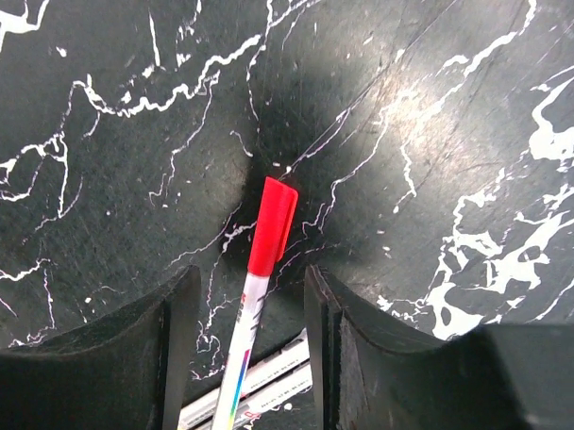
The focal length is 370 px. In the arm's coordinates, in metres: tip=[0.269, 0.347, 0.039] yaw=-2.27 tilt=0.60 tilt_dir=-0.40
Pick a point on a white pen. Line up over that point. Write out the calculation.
White pen: at (294, 354)
Spot straight below the gripper: (257, 261)
Offset right in the picture ≈ 0.016 m
Offset up in the picture ≈ -0.053 m
Picture right, in the arm's axes = (cos(yaw), sin(yaw)) = (cos(-2.27), sin(-2.27)) = (-0.644, -0.765)
Picture up, in the arm's axes = (-sin(yaw), cos(yaw)) = (0.765, -0.644)
Move = offset right × picture right + offset up × picture up = 0.016 × (-0.644, -0.765) + (-0.053) × (0.765, -0.644) = (-0.051, 0.022) m
New position = tip + move = (0.269, 0.347) + (-0.051, 0.022) = (0.218, 0.369) m
Distance to move = √((-0.051)² + 0.022²) = 0.056 m
Lined up before the move (within 0.02 m)? 0.056 ≥ 0.02, so no
